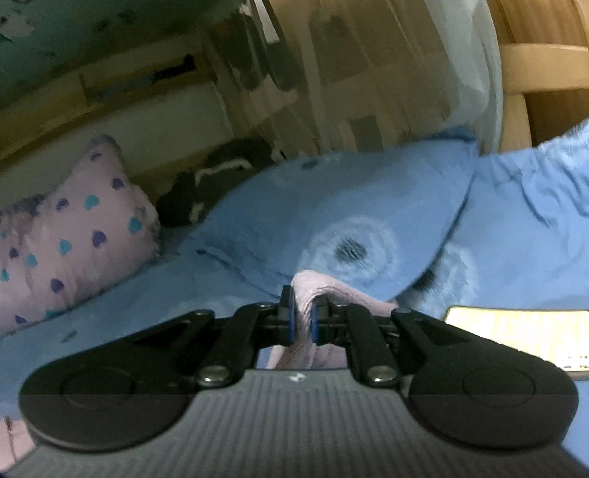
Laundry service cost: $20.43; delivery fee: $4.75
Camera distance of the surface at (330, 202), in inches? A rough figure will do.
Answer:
16 inches
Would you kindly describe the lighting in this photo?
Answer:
Rather dim indoor lighting
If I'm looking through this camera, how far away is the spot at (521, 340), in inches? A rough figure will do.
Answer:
7 inches
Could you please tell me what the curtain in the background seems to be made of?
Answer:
It seems to be made of a thin, partly sheer fabric.
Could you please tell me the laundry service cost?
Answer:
$20.43
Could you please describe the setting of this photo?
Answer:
It appears to be a bed with blue bedding, next to a wall and a curtain.
